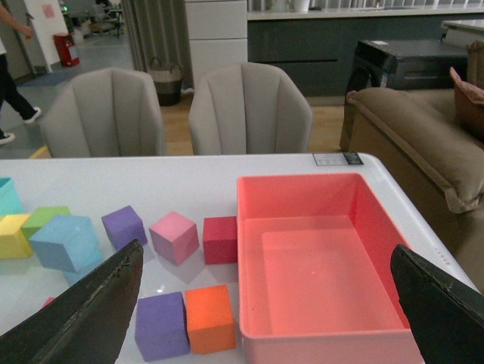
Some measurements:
**Question:** Depth check: which is nearer the camera, the surface at (140, 74) or the red bin at (250, 228)?
**Answer:** The red bin at (250, 228)

**Question:** Depth check: which is nearer the camera, the surface at (284, 240) or the surface at (449, 348)?
**Answer:** The surface at (449, 348)

**Question:** Depth check: which is nearer the camera, the surface at (399, 206) or the surface at (120, 270)?
**Answer:** The surface at (120, 270)

